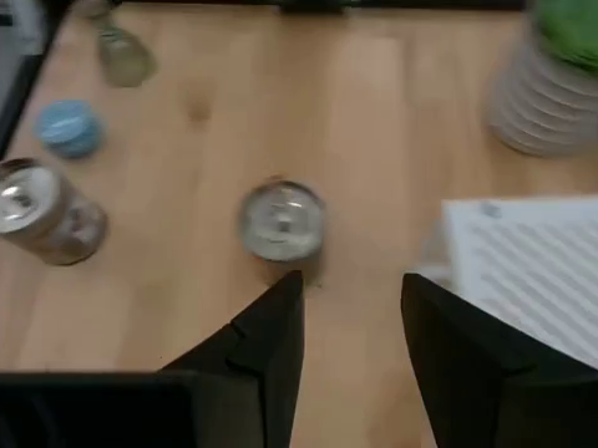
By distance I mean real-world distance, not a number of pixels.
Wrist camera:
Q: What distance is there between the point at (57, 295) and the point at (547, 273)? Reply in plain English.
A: Straight line: 431 mm.
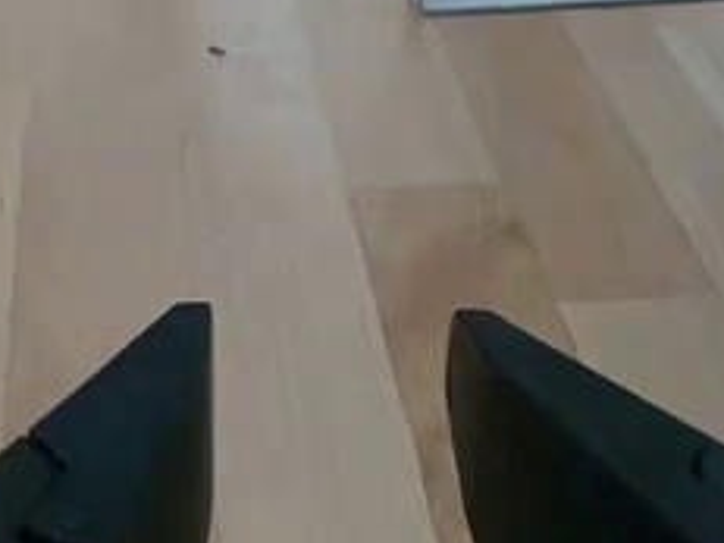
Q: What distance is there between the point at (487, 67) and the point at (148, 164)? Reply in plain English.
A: Straight line: 122 mm.
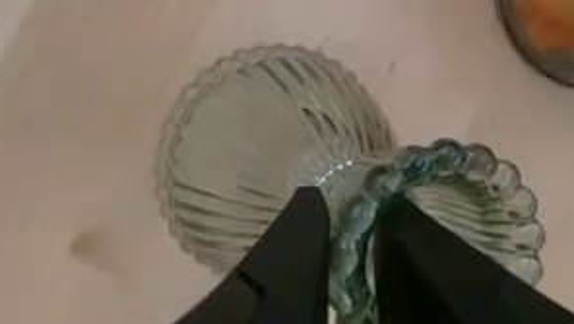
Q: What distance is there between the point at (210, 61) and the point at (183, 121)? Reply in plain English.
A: Straight line: 21 mm.
